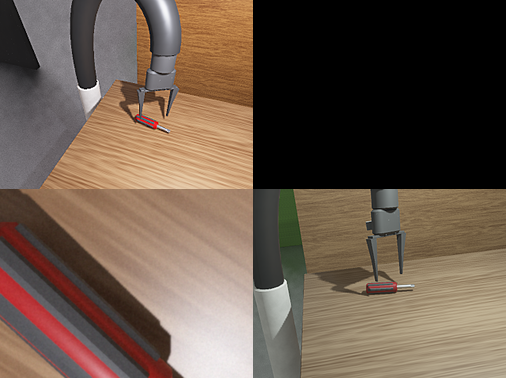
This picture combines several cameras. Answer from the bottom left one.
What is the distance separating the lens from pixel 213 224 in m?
0.14

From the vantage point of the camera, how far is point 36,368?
170 millimetres

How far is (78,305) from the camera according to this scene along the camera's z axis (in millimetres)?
137

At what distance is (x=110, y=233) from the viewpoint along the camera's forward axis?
15.0 cm

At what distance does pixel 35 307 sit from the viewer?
5.25 inches

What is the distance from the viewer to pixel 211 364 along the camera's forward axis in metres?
0.16

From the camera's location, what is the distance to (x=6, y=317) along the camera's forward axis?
0.14 metres

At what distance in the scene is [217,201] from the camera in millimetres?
141

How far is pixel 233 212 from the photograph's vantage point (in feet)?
0.46
